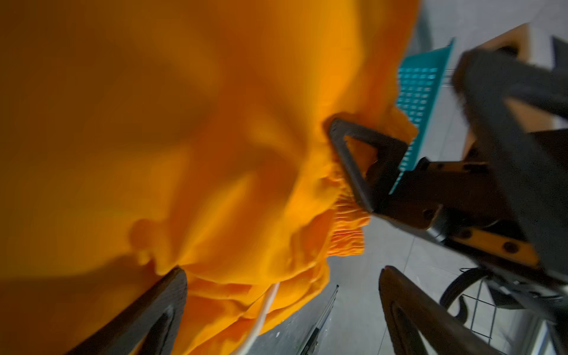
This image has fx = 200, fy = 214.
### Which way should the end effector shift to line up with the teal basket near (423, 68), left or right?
Right

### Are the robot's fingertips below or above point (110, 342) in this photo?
Above

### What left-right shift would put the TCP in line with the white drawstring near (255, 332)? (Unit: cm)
Left: 2 cm

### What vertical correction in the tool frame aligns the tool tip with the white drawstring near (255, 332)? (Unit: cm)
Down: 6 cm

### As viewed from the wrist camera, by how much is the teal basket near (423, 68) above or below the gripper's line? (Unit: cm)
Up: 8 cm

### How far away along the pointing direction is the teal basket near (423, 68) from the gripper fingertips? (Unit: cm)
34 cm

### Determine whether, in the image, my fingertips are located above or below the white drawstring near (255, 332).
Above

